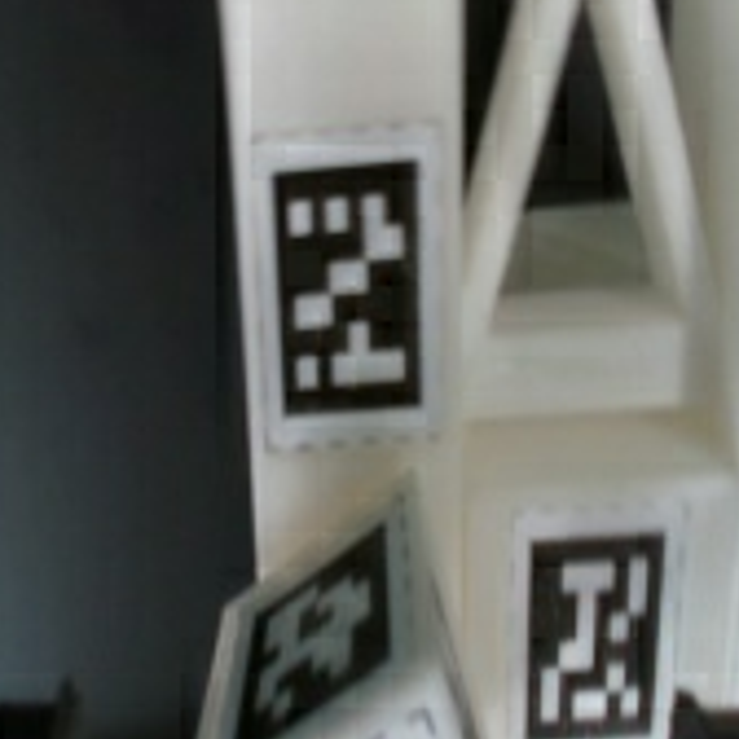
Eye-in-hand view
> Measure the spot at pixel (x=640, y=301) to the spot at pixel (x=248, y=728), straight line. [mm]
~70mm
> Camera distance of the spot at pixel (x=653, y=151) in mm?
~105mm
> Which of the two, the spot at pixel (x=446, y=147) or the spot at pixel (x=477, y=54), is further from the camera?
the spot at pixel (x=477, y=54)
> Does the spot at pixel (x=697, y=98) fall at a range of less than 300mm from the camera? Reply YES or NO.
YES
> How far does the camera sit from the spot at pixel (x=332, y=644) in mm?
~82mm
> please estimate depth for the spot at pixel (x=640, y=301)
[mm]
~110mm
